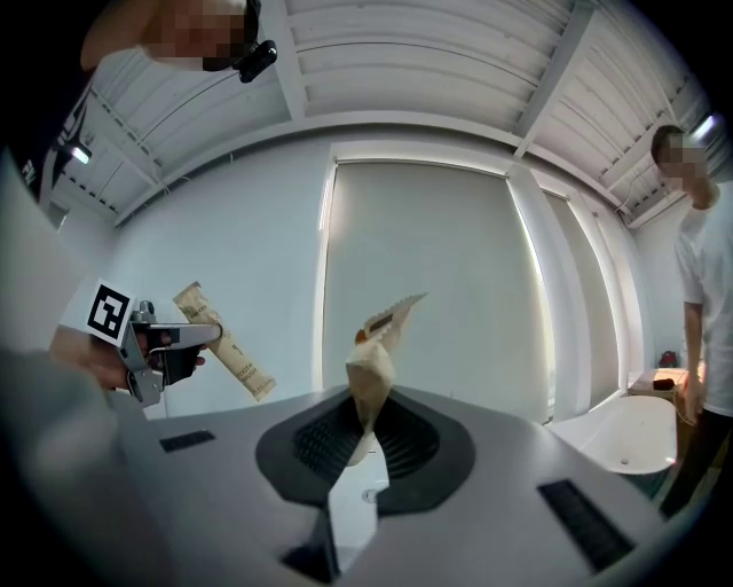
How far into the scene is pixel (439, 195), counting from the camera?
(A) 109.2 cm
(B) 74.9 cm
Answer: A
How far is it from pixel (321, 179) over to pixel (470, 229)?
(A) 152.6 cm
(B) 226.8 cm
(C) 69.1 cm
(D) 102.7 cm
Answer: D
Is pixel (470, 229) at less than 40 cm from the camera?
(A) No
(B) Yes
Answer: A
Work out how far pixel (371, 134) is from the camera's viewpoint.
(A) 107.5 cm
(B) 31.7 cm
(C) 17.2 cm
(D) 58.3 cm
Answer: A
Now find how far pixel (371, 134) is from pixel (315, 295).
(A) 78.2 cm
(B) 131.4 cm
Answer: B
